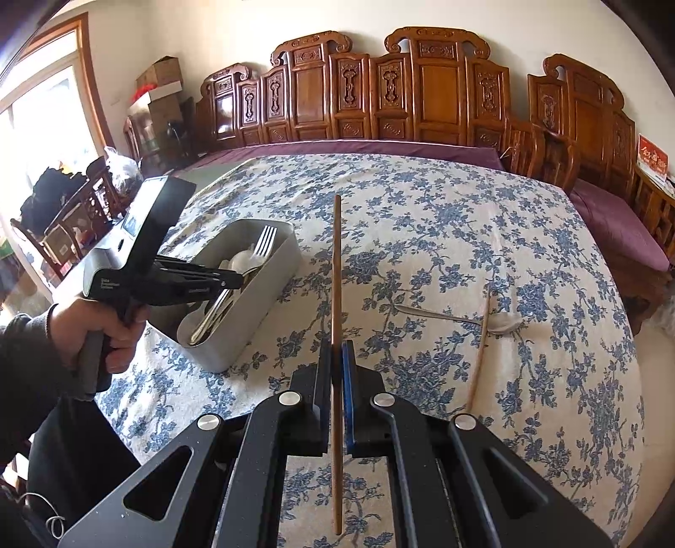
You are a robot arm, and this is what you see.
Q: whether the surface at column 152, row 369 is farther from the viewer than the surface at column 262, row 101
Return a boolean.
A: false
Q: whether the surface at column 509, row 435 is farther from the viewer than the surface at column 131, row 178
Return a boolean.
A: false
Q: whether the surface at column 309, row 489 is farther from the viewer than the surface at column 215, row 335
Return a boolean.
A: false
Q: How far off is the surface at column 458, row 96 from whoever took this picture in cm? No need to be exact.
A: 89 cm
